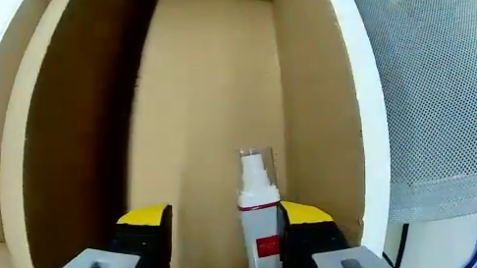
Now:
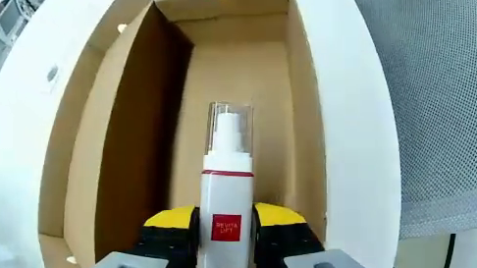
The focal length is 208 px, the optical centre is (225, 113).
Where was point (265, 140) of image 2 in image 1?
[251, 116]
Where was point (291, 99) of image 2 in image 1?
[279, 67]
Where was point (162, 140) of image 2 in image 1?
[115, 115]
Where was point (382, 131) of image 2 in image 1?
[371, 112]
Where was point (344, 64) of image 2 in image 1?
hidden
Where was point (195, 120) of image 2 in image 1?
[159, 87]
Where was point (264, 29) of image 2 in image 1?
out of view
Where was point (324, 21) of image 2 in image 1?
out of view
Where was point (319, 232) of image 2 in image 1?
[349, 234]
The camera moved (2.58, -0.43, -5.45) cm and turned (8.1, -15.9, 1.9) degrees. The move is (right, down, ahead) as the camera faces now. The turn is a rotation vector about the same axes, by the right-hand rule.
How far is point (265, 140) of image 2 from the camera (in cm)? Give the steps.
Same point in image 1: (251, 116)
Lens distortion: small
Corrected for the turn = (251, 116) rotated by (-8.1, 15.9, -1.9) degrees = (315, 145)
Disparity in x = 315 - 265 = 50 px
Pixels from centre = 315 - 225 = 90 px
Depth = (focal length × move right - pixels from centre × move ahead) / disparity = (208 × 2.58 - 90 × (-5.45)) / 50 = (536.64 - (-490.5)) / 50 = 1027.14 / 50 = 20.5 cm
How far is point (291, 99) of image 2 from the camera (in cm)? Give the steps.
Same point in image 1: (279, 67)
Lens distortion: small
Corrected for the turn = (279, 67) rotated by (-8.1, 15.9, -1.9) degrees = (344, 91)
Disparity in x = 344 - 291 = 53 px
Pixels from centre = 344 - 225 = 119 px
Depth = (focal length × move right - pixels from centre × move ahead) / disparity = (208 × 2.58 - 119 × (-5.45)) / 53 = (536.64 - (-648.55)) / 53 = 1185.19 / 53 = 22.4 cm
